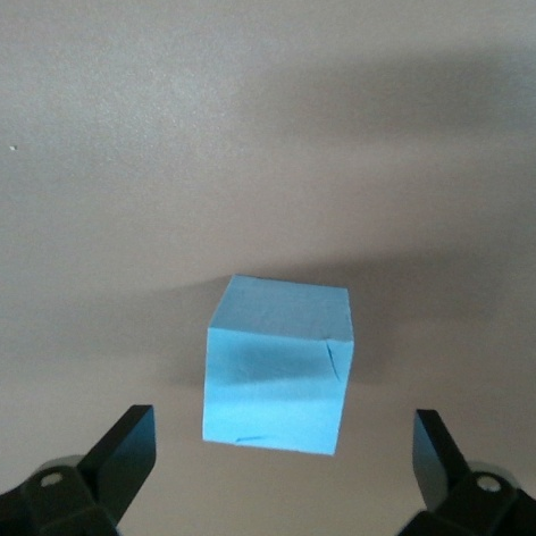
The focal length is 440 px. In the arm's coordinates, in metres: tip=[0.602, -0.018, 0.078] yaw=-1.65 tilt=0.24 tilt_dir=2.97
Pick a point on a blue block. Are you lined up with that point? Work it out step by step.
Blue block: at (279, 336)
Going straight down, the gripper lands at: (289, 393)
Error right in the picture ≈ -0.003 m
Error up in the picture ≈ 0.027 m
Picture right, in the arm's axes = (cos(yaw), sin(yaw)) = (cos(-1.65), sin(-1.65)) = (-0.079, -0.997)
Picture up, in the arm's axes = (-sin(yaw), cos(yaw)) = (0.997, -0.079)
Move = error right · picture right + error up · picture up = -0.003 · (-0.079, -0.997) + 0.027 · (0.997, -0.079) = (0.027, 0.001) m
New position = tip + move = (0.602, -0.018) + (0.027, 0.001) = (0.629, -0.017) m
Distance to move = √(0.027² + 0.001²) = 0.027 m
Lined up (within 0.02 m)? 0.027 ≥ 0.02, so no
